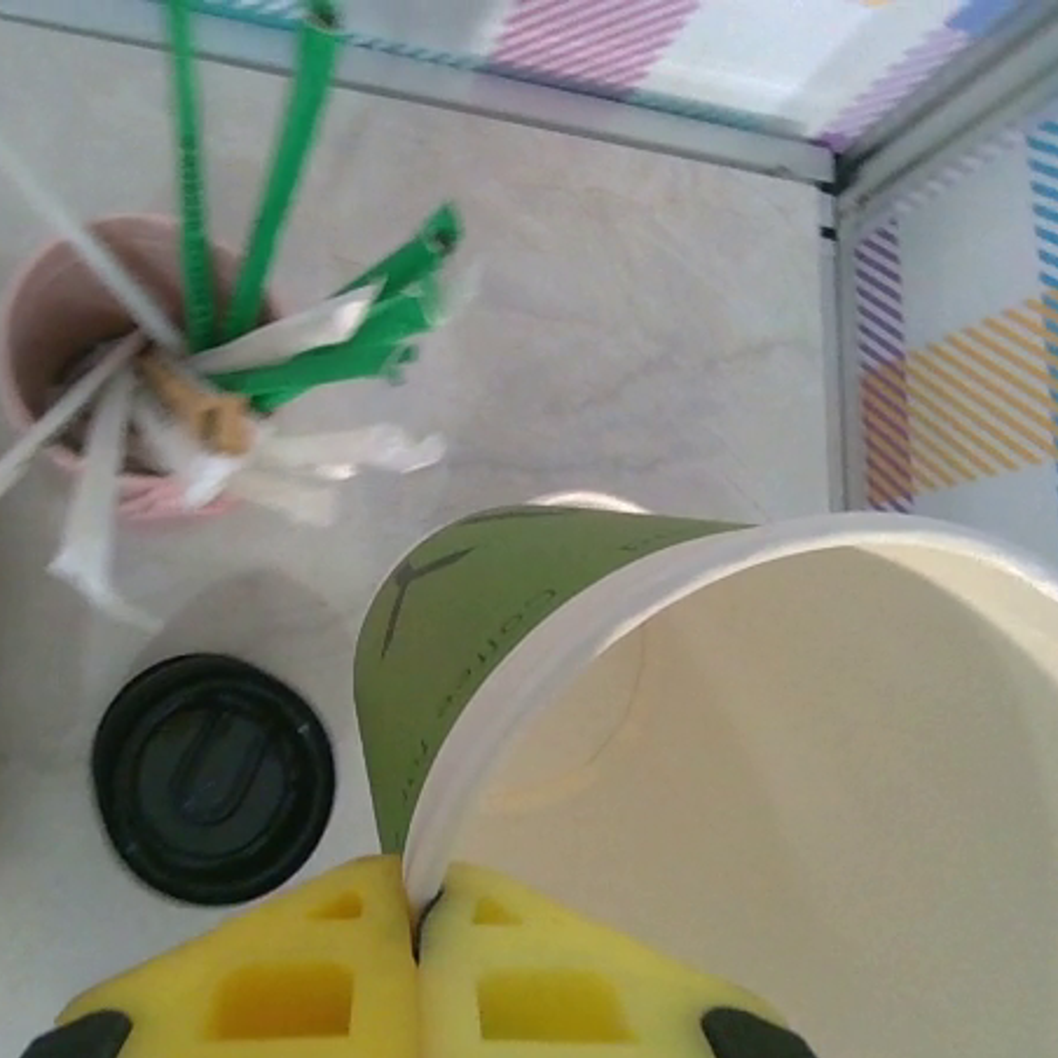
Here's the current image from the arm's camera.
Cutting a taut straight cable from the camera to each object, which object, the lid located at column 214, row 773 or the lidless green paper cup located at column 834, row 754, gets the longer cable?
the lid
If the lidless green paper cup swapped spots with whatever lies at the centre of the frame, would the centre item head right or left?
right
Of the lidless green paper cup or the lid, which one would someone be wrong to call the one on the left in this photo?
the lidless green paper cup
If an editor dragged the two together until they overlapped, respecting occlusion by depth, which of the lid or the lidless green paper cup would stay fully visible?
the lidless green paper cup
